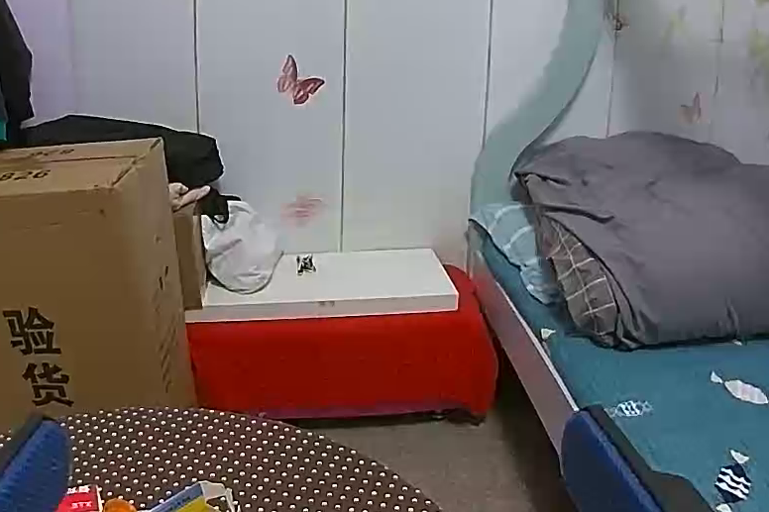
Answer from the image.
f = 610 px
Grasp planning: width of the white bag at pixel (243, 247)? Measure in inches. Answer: 9.1 inches
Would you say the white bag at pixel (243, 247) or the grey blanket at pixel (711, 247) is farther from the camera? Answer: the white bag
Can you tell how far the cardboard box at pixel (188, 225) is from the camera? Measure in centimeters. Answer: 143.1 centimeters
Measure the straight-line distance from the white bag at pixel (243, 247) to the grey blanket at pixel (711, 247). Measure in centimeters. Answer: 110.6 centimeters
